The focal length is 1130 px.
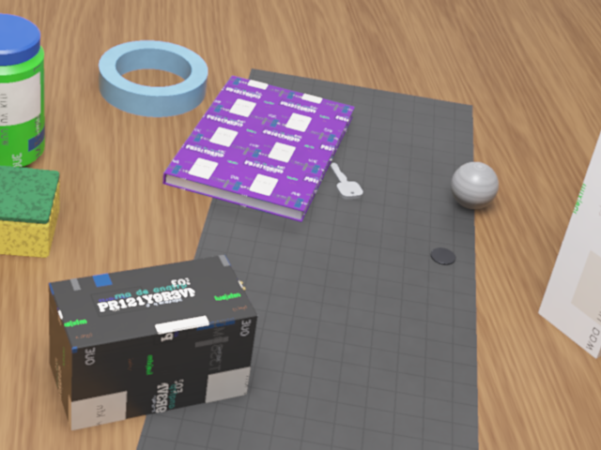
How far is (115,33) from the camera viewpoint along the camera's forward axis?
47.76 inches

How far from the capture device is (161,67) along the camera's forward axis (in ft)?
3.813

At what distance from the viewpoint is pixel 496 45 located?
1302 millimetres

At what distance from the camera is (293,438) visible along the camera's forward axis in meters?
0.791

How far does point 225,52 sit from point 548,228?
0.399 metres

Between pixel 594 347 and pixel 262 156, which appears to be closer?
pixel 594 347

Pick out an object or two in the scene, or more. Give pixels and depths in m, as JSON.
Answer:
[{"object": "coin", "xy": [442, 256], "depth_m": 0.973}, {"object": "jar", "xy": [0, 90], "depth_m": 0.937}]

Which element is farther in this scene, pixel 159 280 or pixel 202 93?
pixel 202 93

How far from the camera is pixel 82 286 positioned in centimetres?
77.0

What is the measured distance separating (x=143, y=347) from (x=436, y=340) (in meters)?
0.255

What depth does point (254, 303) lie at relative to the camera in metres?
0.897

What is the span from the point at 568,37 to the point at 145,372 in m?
0.785

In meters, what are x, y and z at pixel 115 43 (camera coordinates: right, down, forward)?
(-0.195, -0.192, 1.196)

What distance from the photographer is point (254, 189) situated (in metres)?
0.997

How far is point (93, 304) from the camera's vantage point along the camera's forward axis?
75.7 cm

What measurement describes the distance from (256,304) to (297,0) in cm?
54.2

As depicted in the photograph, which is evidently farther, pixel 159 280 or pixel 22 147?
pixel 22 147

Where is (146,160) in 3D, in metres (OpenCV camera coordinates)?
(-0.140, -0.059, 1.033)
